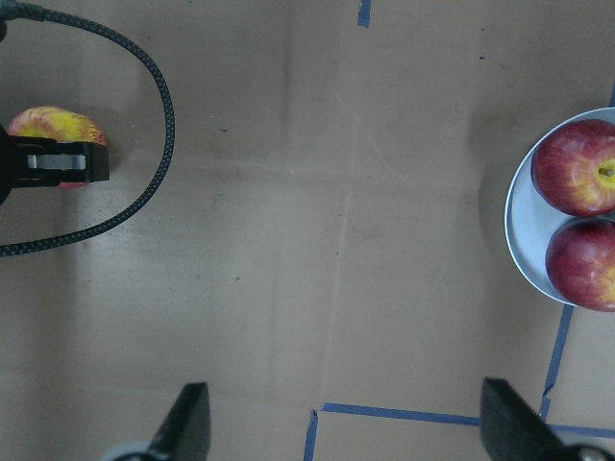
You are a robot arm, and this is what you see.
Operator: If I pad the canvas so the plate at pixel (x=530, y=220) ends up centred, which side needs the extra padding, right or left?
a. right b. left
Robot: a
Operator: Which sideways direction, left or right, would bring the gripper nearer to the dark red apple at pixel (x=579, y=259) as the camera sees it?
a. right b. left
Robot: a
